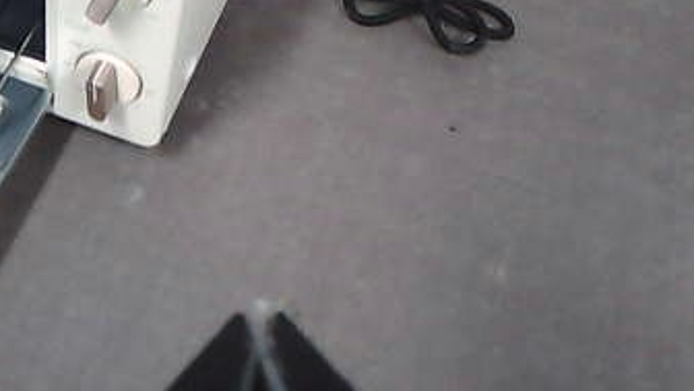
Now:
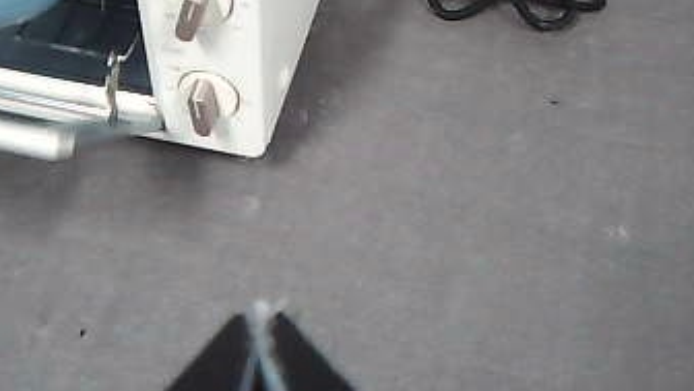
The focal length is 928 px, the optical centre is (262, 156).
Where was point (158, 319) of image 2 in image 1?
[19, 309]
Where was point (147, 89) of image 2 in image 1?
[40, 55]
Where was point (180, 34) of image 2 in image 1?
[91, 15]
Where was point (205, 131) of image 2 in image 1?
[100, 115]
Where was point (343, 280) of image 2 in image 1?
[222, 289]
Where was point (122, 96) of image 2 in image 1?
[11, 60]
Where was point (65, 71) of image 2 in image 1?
out of view
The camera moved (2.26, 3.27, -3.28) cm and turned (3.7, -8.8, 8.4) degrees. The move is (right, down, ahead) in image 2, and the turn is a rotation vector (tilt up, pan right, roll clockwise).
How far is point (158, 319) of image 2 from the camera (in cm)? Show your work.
Same point in image 1: (19, 309)
Lens distortion: small
Corrected for the turn = (19, 309) rotated by (-3.7, 8.8, -8.4) degrees = (193, 390)
Disparity in y = 390 − 319 = 71 px
Pixels from centre = 390 − 156 = 234 px
Depth = (focal length × move down − pixels from centre × move ahead) ÷ disparity = (928 × 3.27 − 234 × (-3.28)) ÷ 71 = (3034.56 − (-767.52)) ÷ 71 = 3802.08 ÷ 71 = 53.6 cm
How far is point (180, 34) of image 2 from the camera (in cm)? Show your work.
Same point in image 1: (91, 15)
Lens distortion: small
Corrected for the turn = (91, 15) rotated by (-3.7, 8.8, -8.4) degrees = (222, 93)
Disparity in y = 93 − 34 = 59 px
Pixels from centre = 93 − 156 = -63 px
Depth = (focal length × move down − pixels from centre × move ahead) ÷ disparity = (928 × 3.27 − (-63) × (-3.28)) ÷ 59 = (3034.56 − 206.64) ÷ 59 = 2827.92 ÷ 59 = 47.9 cm
